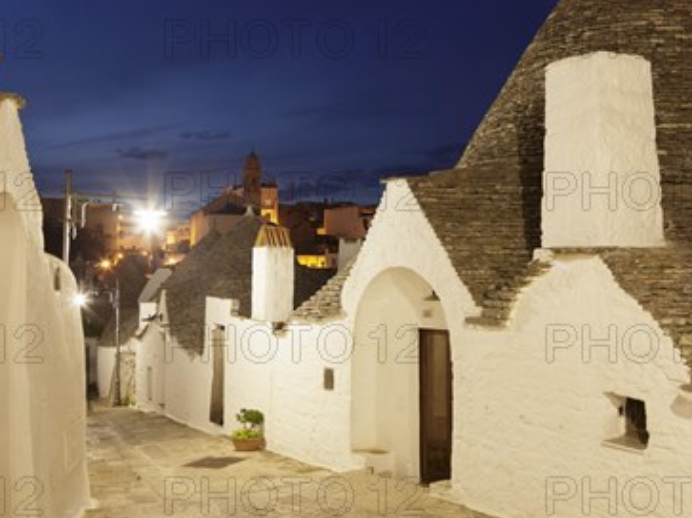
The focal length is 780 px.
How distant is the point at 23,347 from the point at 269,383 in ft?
24.2

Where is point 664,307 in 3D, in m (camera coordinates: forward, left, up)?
(8.07, -3.29, -0.50)

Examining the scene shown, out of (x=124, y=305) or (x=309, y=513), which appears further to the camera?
(x=124, y=305)

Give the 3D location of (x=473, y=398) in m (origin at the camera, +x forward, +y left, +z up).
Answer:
(10.32, -1.69, -1.85)

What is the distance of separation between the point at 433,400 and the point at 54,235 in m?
46.0

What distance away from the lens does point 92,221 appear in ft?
216

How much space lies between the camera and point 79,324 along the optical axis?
10.6 meters

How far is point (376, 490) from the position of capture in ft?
37.1

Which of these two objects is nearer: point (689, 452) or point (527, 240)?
point (689, 452)

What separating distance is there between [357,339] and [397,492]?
107 inches

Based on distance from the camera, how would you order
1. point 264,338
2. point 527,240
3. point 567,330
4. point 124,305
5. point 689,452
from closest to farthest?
point 689,452
point 567,330
point 527,240
point 264,338
point 124,305

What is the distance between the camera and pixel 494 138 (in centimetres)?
1298

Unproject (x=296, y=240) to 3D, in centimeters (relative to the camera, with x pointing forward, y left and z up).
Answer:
(5323, 337, 124)

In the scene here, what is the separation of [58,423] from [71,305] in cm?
166

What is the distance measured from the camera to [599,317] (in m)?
8.61

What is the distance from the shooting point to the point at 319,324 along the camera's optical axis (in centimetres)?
1369

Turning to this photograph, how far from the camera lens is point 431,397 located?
12.6m

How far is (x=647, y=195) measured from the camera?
904cm

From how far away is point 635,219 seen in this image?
897 cm

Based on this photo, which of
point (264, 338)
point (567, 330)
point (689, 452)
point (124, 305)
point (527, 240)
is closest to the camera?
point (689, 452)

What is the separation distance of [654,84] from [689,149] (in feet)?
4.21

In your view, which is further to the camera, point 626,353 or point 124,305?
point 124,305

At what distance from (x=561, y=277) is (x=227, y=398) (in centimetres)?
980
